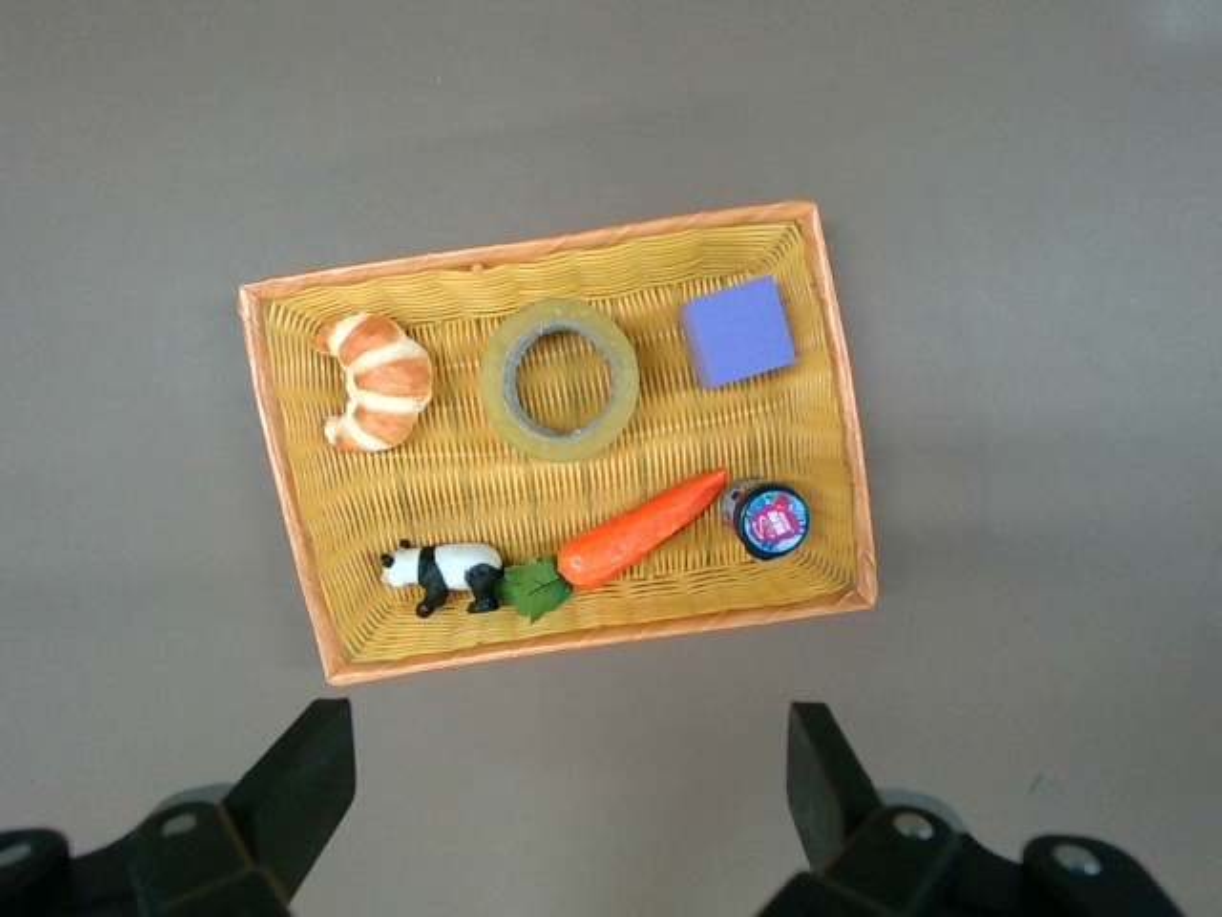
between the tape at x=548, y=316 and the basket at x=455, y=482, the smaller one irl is the tape.
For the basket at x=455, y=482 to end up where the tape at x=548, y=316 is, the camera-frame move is 0.08 meters to the right, 0.11 meters up and 0.06 meters back.
